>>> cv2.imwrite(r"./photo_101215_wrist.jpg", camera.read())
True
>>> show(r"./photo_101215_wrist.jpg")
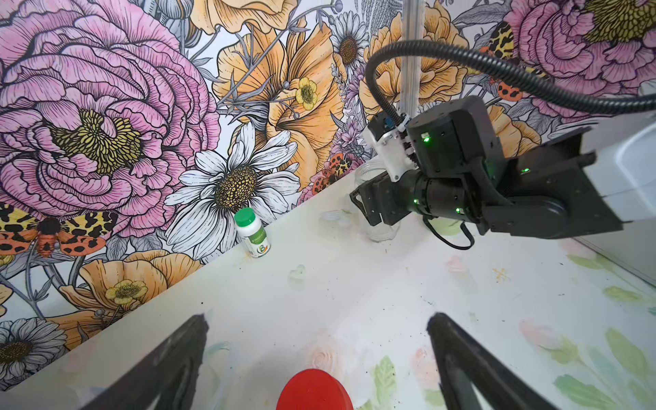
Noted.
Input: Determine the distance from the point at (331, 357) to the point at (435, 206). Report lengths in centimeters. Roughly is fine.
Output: Roughly 26 cm in a straight line.
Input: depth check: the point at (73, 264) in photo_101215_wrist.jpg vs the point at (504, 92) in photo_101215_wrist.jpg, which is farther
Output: The point at (504, 92) in photo_101215_wrist.jpg, it's more distant.
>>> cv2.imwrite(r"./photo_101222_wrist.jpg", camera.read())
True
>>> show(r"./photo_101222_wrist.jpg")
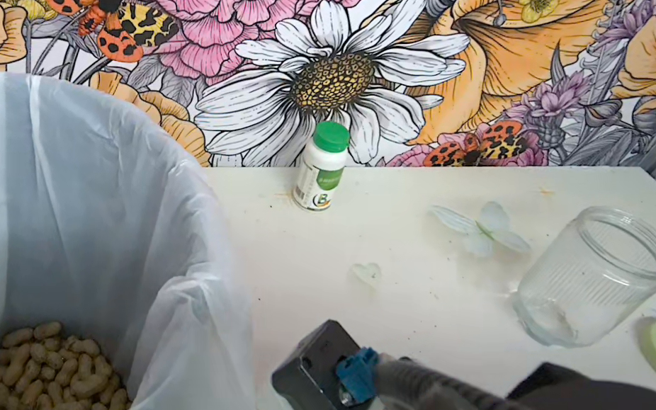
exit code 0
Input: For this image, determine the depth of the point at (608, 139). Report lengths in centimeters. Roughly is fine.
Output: Roughly 86 cm from the viewpoint.
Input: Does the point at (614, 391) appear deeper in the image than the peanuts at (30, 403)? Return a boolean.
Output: false
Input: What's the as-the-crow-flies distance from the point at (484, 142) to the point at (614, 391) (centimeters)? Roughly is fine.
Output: Around 65 cm.
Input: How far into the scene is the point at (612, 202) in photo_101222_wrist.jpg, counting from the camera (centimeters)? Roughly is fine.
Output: About 81 cm.
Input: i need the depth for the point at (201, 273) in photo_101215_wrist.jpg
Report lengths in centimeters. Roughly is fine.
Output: Somewhere near 51 cm.
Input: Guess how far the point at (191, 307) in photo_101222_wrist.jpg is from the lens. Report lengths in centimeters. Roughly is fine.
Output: Approximately 18 cm.
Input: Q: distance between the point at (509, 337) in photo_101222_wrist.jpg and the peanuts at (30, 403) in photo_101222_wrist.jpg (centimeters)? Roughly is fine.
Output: Around 48 cm.
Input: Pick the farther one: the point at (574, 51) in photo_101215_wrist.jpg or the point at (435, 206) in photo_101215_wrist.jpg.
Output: The point at (574, 51) in photo_101215_wrist.jpg is the more distant one.
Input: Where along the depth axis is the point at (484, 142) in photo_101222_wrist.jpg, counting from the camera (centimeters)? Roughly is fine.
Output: I'd say 78 cm.
